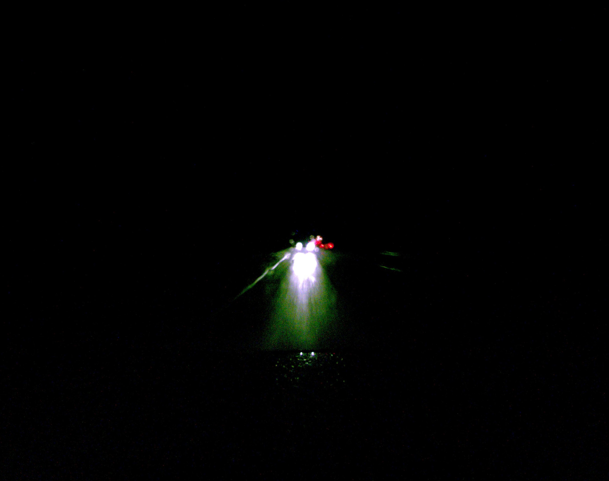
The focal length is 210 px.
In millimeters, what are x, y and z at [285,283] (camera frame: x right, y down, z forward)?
(-812, 1607, 8444)

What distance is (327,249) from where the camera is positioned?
34.7 meters

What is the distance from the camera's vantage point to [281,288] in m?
7.61

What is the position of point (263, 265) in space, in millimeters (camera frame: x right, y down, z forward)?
(-2476, 1326, 12396)

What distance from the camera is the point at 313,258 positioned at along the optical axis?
63.4ft

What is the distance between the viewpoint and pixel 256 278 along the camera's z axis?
29.0 feet

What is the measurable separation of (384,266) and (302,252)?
719 inches

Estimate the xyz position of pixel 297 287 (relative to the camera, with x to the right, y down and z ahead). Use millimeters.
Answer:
(-303, 1618, 7813)

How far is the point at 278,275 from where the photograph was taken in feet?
34.0

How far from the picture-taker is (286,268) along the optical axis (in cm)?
1321

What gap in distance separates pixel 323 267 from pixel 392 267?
4561 millimetres

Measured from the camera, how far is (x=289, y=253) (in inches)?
1018

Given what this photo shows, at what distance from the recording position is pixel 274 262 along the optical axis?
14.8 m

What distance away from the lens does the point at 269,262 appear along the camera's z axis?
48.3 feet
